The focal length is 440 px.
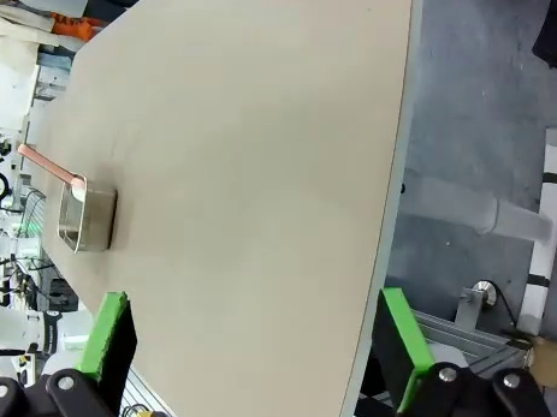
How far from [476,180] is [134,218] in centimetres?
89.7

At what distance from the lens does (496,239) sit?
104.1 centimetres

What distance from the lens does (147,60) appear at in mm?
652

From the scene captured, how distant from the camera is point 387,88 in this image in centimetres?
29.0

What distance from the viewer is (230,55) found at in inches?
17.94

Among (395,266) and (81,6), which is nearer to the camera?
(395,266)

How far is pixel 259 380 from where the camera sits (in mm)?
359

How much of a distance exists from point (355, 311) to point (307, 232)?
0.076m

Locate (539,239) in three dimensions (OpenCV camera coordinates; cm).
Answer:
(61.2, 7.9, 89.6)

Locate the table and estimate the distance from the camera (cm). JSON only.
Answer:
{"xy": [261, 132], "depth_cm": 39.5}

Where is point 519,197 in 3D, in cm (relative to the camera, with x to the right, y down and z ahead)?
(61.8, -2.2, 100.3)

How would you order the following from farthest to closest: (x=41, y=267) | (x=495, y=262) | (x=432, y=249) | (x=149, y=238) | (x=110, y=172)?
(x=41, y=267)
(x=432, y=249)
(x=495, y=262)
(x=110, y=172)
(x=149, y=238)

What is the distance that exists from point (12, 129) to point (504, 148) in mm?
4301

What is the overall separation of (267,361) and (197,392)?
4.97 inches

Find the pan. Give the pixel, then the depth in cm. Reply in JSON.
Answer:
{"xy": [87, 220], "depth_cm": 63.3}

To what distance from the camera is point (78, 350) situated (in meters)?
1.009

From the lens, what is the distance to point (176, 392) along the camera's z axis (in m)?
0.463

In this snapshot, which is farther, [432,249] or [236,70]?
[432,249]

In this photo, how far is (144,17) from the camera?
2.319 feet
